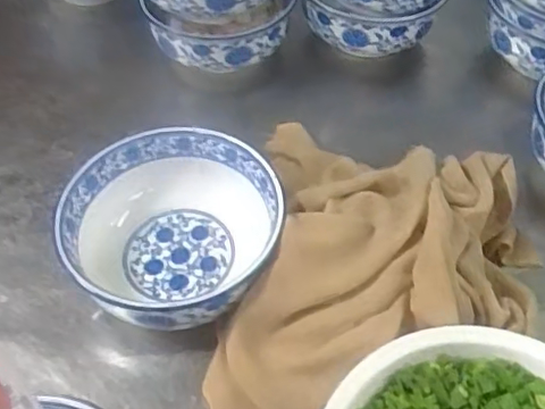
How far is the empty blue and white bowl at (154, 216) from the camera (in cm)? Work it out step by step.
Edges: (53, 228), (282, 228)
True span ≈ 18.4 cm
Apparent span = 282 - 53 = 229 px
Focal length ≈ 650 px
Depth = focal length · true span / apparent span = 650 · 18.4 / 229 = 52.2 cm
